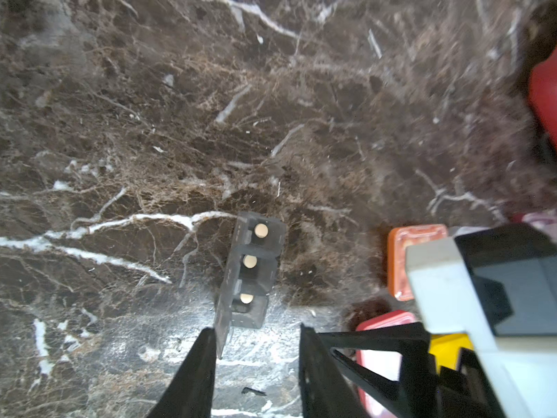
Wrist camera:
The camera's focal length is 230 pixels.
Prompt: Give the depth of the spot at pixel x=436, y=82 relative to the camera. Report lengths in millimetres. Roughly is fine.
Response: 272 millimeters

Prompt: how far the spot at pixel x=58, y=345 from the spot at pixel x=436, y=82
Report lengths in millimetres. Roughly is fine.
Response: 412 millimeters

Prompt: Please compare the spot at pixel x=442, y=261 and the spot at pixel x=227, y=304 and say which is nearer to the camera.
Response: The spot at pixel x=442, y=261

Prompt: Which is nearer to the camera, would you say: the spot at pixel x=501, y=229 or the spot at pixel x=225, y=286?
Response: The spot at pixel x=501, y=229

Prompt: What is the distance between the spot at pixel x=338, y=391 and the spot at pixel x=225, y=286, measured point to point, in millimetres? Roughly is fine.
Response: 138 millimeters

Prompt: camera to the spot at pixel x=338, y=391 longer than camera to the spot at pixel x=58, y=345?
Response: No

Prompt: What distance separates the spot at pixel x=501, y=229 from the spot at pixel x=442, y=261, in millimetres? Roughly is fine.
Response: 25 millimeters

